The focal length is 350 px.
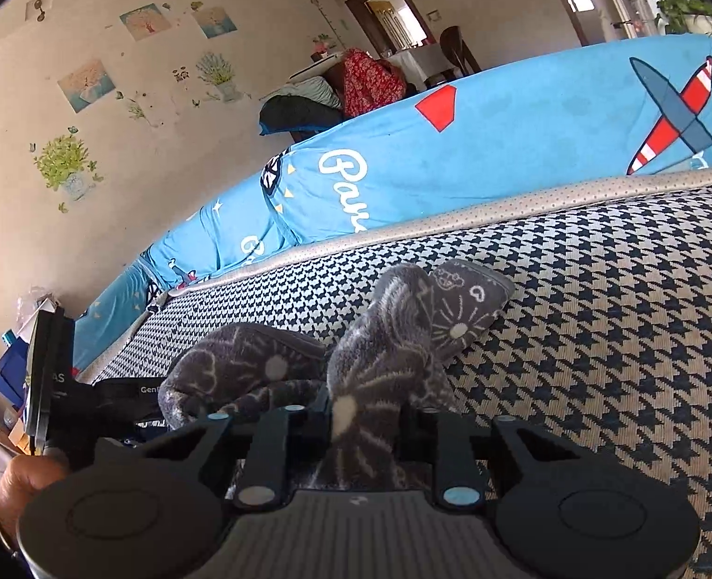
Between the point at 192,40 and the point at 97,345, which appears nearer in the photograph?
the point at 97,345

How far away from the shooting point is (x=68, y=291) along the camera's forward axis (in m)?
1.376

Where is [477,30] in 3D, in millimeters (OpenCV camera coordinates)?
(1388, -3038, 3049)

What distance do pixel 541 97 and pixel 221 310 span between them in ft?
2.075

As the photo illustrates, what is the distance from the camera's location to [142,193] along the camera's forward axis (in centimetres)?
168.8

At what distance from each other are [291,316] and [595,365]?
1.223 feet

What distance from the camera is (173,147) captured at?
1.808 meters

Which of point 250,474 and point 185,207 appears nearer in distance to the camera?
point 250,474

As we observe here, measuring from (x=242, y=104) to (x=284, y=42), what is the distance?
2.716 ft

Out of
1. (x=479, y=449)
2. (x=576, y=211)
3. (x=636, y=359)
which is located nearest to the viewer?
(x=479, y=449)

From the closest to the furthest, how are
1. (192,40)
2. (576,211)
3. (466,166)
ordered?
(576,211) → (466,166) → (192,40)

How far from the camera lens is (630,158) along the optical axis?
0.283 metres

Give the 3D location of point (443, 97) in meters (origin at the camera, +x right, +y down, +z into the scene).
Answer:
(0.112, -0.250, 0.392)

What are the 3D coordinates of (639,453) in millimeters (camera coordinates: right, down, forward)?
(157, 87, 128)

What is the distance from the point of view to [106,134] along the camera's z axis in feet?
4.900

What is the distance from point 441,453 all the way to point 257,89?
8.974ft

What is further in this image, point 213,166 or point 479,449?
point 213,166

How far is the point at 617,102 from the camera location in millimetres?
266

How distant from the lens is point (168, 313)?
0.854m

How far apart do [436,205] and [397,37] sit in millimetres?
4626

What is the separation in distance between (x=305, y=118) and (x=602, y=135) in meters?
1.974

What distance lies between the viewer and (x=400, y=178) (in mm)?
467

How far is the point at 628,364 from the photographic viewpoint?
0.171 metres
